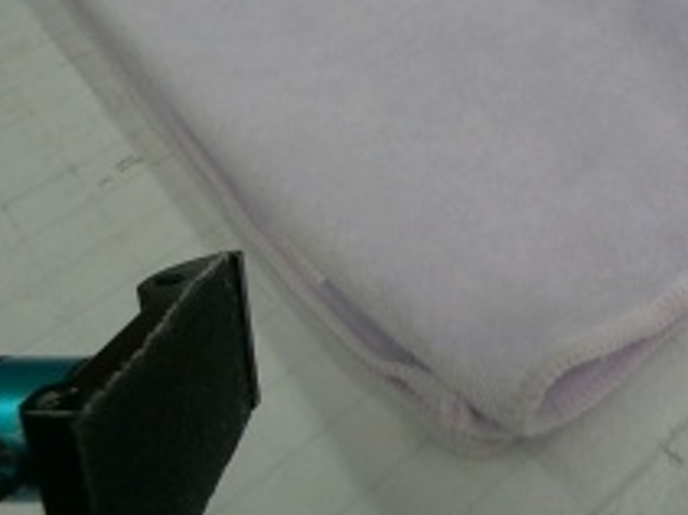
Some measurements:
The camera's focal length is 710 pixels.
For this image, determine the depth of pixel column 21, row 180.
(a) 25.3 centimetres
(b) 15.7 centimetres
(a) 25.3 centimetres
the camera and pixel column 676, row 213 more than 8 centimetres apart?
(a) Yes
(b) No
(a) Yes
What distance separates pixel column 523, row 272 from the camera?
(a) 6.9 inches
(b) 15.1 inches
(a) 6.9 inches
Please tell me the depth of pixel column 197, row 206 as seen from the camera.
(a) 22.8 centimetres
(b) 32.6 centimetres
(a) 22.8 centimetres
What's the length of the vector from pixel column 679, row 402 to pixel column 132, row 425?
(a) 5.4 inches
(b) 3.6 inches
(a) 5.4 inches
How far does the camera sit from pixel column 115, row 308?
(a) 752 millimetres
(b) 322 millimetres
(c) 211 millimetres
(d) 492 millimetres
(c) 211 millimetres
